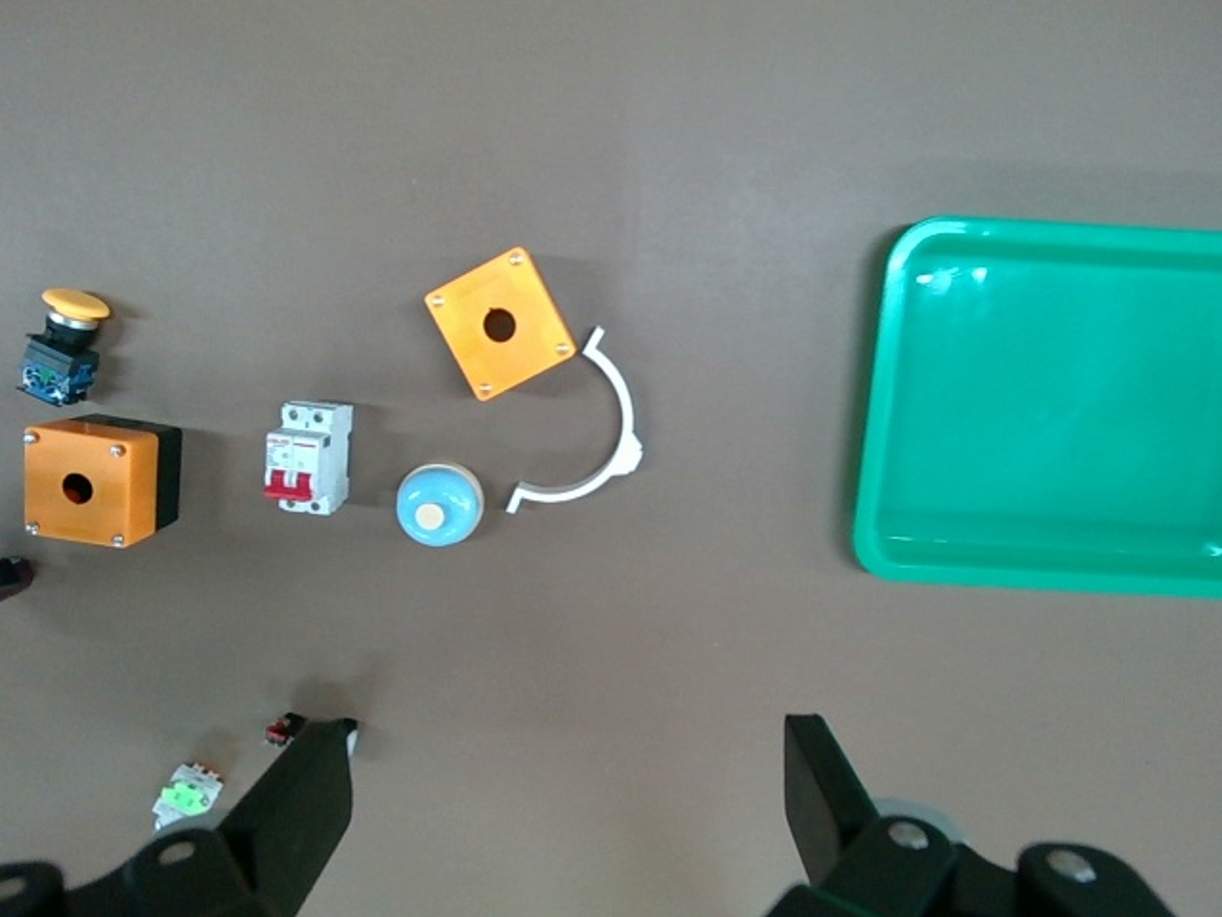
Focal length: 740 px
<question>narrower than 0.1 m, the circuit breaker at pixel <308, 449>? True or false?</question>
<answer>true</answer>
